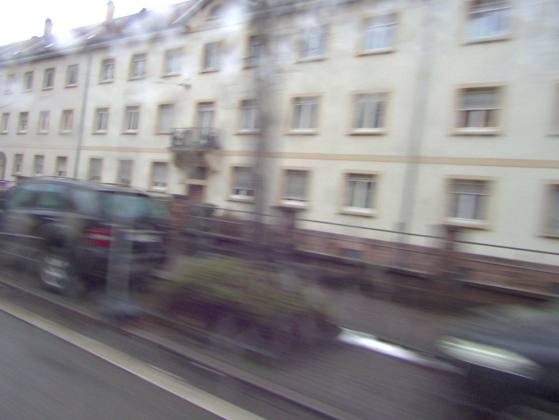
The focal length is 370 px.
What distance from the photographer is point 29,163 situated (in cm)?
2537

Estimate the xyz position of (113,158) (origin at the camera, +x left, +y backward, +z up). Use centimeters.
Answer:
(978, -2124, 292)

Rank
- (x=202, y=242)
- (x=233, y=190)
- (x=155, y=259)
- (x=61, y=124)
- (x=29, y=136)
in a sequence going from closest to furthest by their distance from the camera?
1. (x=155, y=259)
2. (x=202, y=242)
3. (x=233, y=190)
4. (x=61, y=124)
5. (x=29, y=136)

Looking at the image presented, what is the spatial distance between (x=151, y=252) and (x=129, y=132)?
54.8ft

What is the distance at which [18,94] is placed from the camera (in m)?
26.7

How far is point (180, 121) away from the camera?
1903cm

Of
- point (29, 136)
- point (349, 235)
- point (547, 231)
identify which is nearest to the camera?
point (547, 231)

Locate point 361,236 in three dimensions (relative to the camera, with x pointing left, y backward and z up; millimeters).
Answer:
(-3092, -14399, -977)

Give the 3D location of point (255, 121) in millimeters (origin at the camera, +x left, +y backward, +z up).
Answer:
(330, -5115, 1175)

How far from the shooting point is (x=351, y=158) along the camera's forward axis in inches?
582

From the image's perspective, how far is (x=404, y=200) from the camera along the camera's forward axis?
45.3 feet

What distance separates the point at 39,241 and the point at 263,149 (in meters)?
3.87

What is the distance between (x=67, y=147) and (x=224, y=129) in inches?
494

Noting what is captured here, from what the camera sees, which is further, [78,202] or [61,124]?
[61,124]

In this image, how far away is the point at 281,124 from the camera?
17.4 feet

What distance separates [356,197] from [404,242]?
2603 mm

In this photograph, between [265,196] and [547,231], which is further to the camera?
[547,231]

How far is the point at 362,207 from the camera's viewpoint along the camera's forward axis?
14978 millimetres

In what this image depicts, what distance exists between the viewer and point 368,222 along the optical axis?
14.3 m

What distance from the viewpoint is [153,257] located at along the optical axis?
6046 millimetres

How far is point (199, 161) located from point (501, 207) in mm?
12675

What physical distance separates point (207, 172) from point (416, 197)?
10872mm

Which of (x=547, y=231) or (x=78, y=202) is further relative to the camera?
(x=547, y=231)
